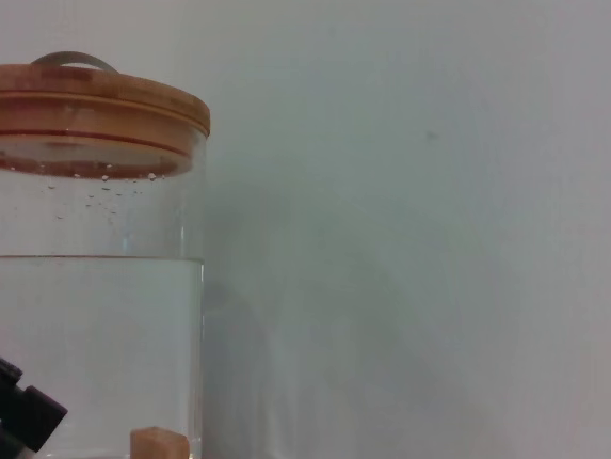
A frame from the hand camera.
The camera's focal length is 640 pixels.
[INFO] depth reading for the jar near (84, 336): 0.334 m
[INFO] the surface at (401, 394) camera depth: 0.411 m
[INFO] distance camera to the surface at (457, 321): 0.397 m
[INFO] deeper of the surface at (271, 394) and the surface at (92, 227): The surface at (271, 394)
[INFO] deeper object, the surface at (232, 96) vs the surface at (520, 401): The surface at (232, 96)
